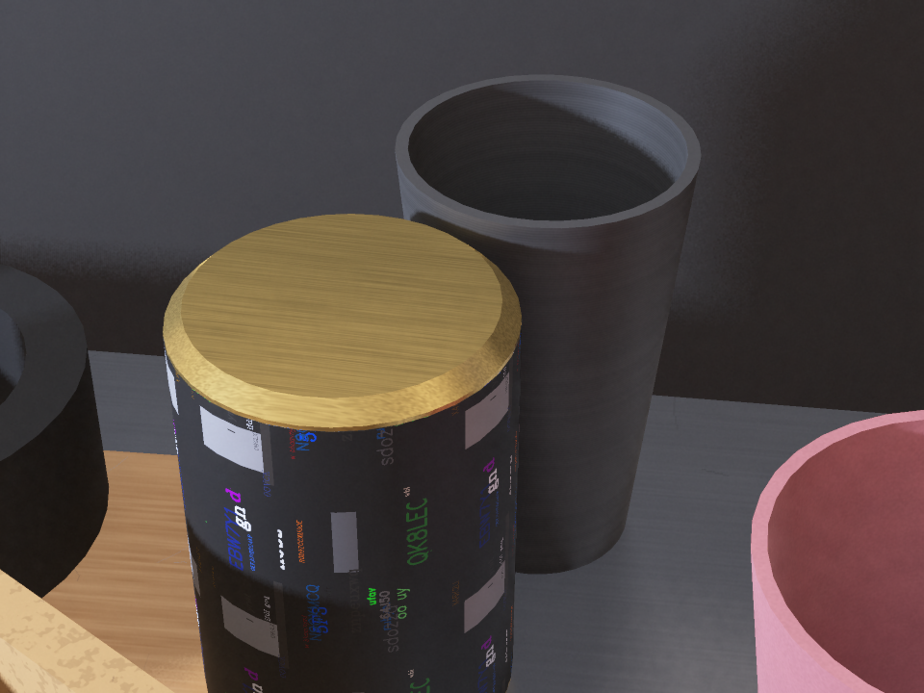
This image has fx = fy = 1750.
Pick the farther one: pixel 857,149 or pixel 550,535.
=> pixel 857,149
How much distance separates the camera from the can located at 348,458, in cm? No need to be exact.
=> 34 centimetres
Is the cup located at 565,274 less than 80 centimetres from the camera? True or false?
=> true
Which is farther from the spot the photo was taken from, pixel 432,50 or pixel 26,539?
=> pixel 432,50
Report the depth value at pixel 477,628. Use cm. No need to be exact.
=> 38 centimetres
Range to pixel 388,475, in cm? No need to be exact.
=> 34 centimetres
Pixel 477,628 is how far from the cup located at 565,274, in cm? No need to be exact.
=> 8 centimetres
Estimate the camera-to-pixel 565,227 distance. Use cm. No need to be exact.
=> 38 centimetres
